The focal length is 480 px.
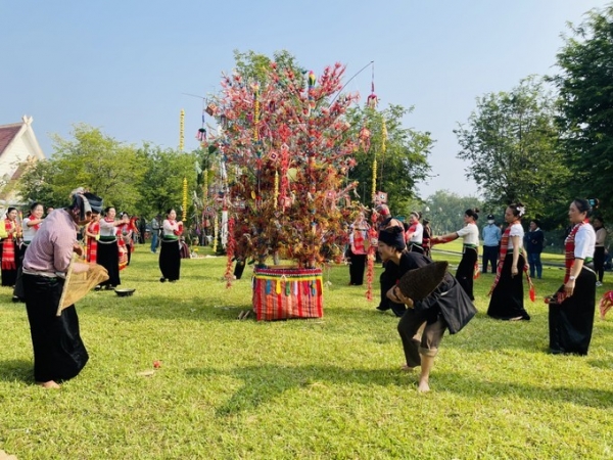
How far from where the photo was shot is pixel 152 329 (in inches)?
266

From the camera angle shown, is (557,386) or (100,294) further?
(100,294)

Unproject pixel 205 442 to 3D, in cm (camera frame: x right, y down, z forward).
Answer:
(-72, 152, 344)

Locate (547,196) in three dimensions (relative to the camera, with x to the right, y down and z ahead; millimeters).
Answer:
(13190, -1820, 26219)

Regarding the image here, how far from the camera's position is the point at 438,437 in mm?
3547

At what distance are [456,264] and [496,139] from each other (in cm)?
1061

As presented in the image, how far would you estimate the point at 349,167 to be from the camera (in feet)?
26.0

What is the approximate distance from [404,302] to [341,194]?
3498 mm

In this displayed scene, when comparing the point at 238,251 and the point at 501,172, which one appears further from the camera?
the point at 501,172

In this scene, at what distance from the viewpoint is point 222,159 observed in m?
7.86

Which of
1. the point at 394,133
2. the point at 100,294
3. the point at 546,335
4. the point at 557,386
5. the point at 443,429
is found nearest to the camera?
the point at 443,429

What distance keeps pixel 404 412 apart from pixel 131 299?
6.76 m

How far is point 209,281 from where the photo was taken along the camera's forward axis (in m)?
12.3

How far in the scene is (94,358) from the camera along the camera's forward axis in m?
5.34

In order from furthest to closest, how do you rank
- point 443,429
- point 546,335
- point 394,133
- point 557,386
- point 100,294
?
point 394,133 → point 100,294 → point 546,335 → point 557,386 → point 443,429

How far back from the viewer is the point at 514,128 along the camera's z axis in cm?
2959

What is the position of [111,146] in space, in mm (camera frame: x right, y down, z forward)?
(-11248, -4812, 27641)

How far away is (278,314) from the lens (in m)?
7.44

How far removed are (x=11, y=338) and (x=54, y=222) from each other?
2.54 metres

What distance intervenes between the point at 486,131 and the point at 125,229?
24.2 meters

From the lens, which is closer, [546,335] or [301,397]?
[301,397]

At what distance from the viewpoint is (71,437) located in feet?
11.4

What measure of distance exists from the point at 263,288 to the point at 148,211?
28.9 m
